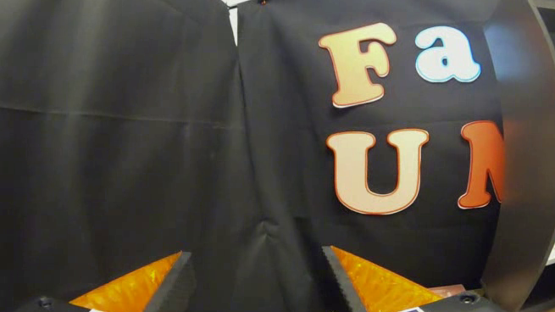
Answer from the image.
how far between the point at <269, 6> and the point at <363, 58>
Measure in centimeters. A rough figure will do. 52
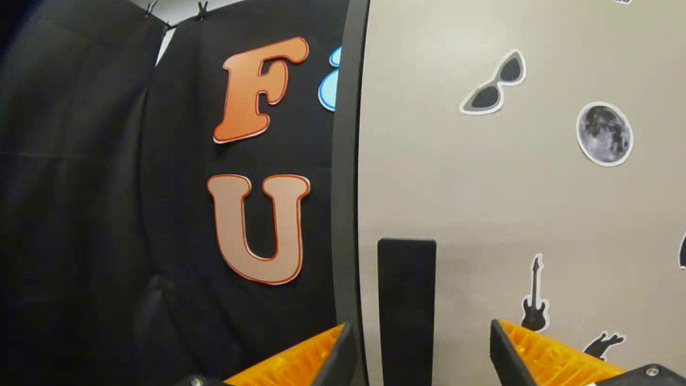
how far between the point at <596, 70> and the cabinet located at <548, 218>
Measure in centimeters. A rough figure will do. 12
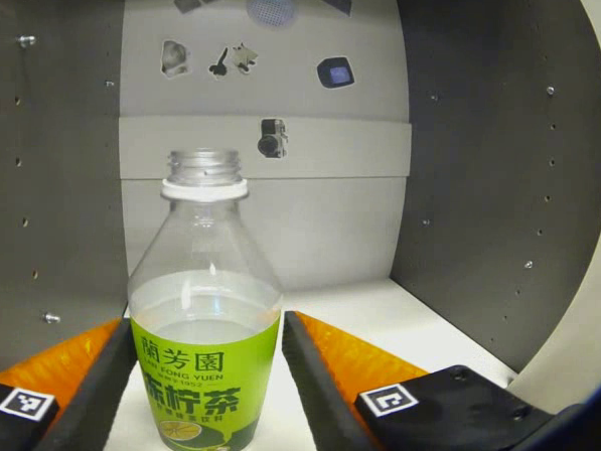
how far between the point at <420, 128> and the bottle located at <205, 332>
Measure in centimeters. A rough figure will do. 37
